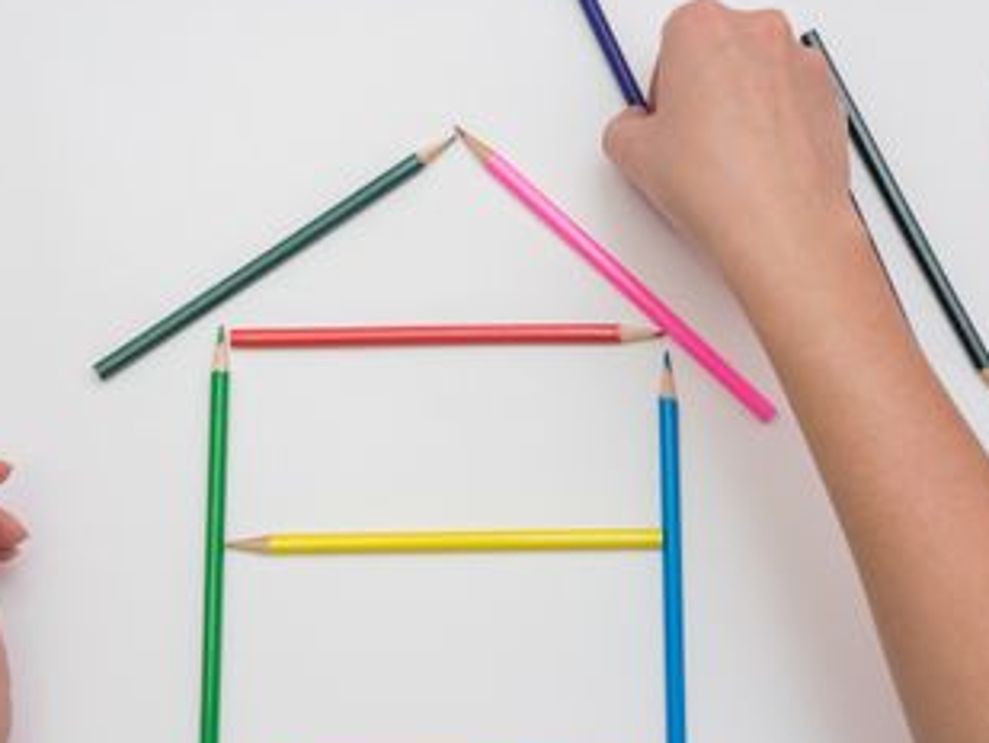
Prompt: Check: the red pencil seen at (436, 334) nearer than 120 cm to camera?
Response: yes

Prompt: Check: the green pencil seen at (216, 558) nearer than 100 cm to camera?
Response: yes

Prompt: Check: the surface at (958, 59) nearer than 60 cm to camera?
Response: no

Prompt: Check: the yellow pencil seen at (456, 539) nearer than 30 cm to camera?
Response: no

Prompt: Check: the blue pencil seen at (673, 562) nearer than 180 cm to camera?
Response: yes

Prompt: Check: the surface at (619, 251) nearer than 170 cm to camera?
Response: yes

